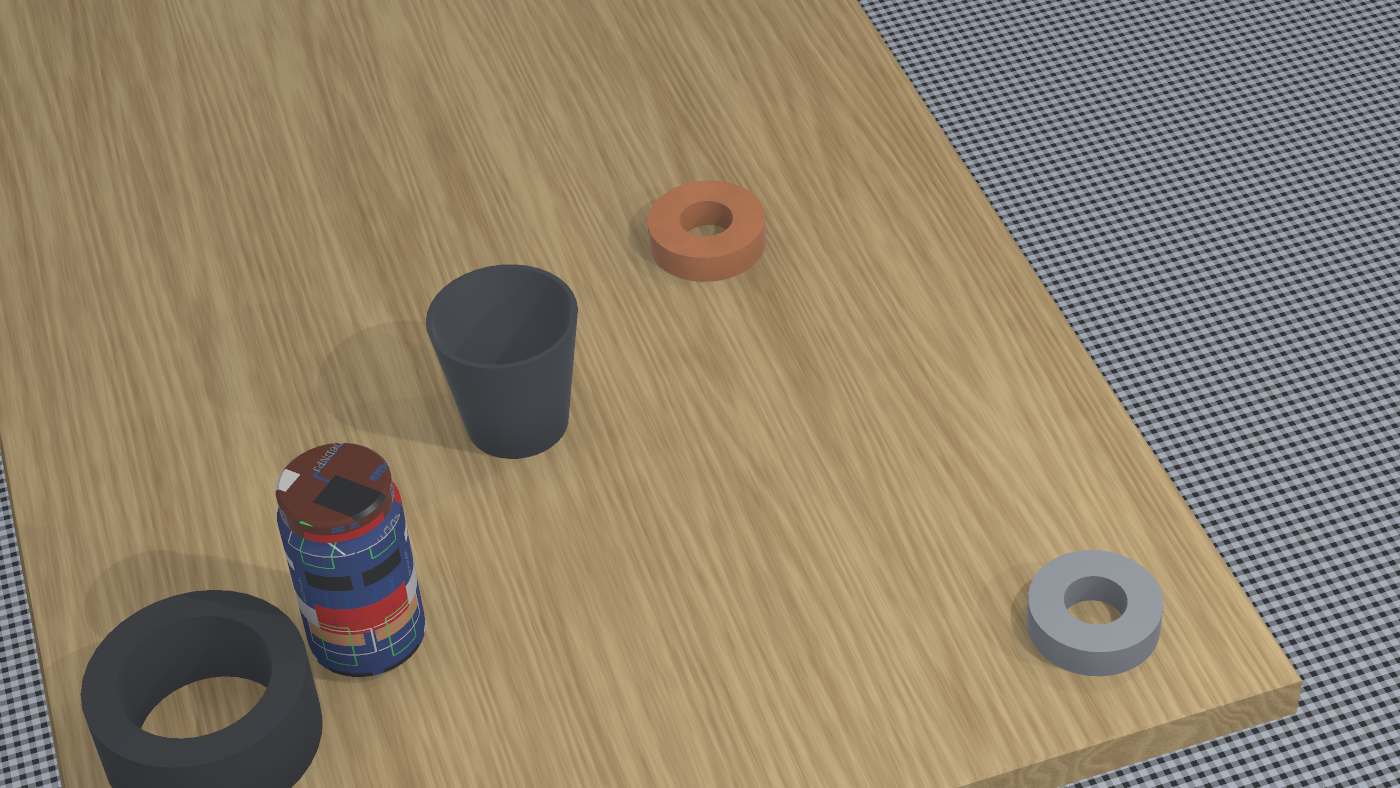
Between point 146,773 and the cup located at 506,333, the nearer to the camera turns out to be point 146,773.
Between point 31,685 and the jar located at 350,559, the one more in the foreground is the jar located at 350,559.
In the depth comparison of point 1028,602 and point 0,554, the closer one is point 1028,602.
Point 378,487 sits 3.9 feet from the camera.
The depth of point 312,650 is 4.2 feet.
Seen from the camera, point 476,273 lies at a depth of 4.5 feet.
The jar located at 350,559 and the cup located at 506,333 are 0.7 feet apart.
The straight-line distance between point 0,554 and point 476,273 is 4.4 feet.
